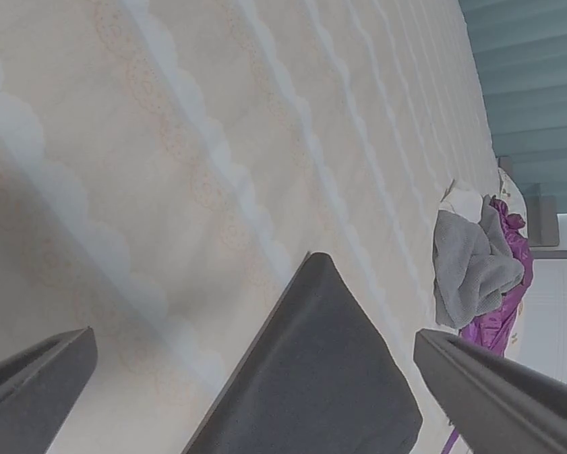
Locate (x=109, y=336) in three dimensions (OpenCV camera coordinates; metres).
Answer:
(-0.070, 0.046, 0.132)

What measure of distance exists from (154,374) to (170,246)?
59 millimetres

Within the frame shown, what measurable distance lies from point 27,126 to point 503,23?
1629 mm

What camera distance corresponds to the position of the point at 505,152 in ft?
5.085

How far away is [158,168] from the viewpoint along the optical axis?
0.147 meters

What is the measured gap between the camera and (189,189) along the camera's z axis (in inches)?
6.33

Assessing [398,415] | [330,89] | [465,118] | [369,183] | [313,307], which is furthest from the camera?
[465,118]

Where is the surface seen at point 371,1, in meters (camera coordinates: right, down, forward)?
(0.103, -0.247, 0.334)

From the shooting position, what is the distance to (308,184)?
236mm

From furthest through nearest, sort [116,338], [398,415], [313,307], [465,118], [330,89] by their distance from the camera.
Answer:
[465,118] > [398,415] > [330,89] > [313,307] > [116,338]

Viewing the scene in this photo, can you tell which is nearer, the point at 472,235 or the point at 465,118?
the point at 472,235

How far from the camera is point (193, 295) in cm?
16.5

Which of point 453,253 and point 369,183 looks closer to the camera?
point 369,183

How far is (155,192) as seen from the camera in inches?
5.76

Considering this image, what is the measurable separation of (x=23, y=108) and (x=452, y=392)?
0.159 metres

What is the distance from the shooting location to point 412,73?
0.428 meters

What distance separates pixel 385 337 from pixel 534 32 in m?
1.458

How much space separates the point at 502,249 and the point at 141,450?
564mm

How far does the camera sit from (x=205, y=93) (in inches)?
6.51

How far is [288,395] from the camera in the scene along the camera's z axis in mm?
203

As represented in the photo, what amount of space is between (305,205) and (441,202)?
360 millimetres

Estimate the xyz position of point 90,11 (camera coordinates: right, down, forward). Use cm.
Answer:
(-7.9, -8.7, 11.4)

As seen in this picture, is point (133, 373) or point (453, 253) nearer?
point (133, 373)
